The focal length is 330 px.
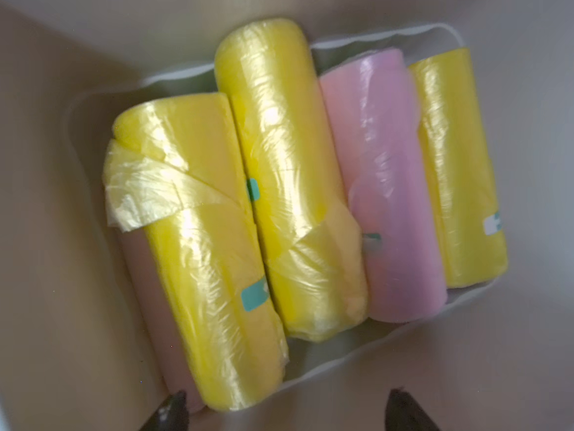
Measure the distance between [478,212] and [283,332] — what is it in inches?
5.09

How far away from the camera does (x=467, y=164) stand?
19.1cm

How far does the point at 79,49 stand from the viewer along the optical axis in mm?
138

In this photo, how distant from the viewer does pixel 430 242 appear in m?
0.18

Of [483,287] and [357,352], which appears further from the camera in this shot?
[483,287]

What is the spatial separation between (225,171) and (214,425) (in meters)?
0.14

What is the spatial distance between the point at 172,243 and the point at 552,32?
22.9 cm

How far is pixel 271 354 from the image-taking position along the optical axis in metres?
0.15

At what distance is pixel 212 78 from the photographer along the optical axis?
0.19 m

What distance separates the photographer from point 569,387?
15.5 cm

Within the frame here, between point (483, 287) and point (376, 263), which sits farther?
point (483, 287)

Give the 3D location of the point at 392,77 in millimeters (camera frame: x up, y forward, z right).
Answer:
(63, 166, 52)

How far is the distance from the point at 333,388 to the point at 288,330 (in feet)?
0.19

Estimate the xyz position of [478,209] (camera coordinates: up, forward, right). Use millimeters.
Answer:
(3, 192, 111)

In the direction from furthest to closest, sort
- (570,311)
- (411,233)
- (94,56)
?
(570,311)
(411,233)
(94,56)

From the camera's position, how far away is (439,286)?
18.4 centimetres

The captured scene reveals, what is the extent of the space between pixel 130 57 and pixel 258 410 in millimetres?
186

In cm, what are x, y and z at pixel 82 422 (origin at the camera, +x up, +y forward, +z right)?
(-6.2, 10.5, -6.6)

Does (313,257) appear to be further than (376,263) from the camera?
No

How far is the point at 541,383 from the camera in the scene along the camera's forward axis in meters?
0.16

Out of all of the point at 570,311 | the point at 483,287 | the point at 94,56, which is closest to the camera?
the point at 94,56

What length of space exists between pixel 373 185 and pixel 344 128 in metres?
0.03

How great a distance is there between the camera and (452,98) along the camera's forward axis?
188 mm
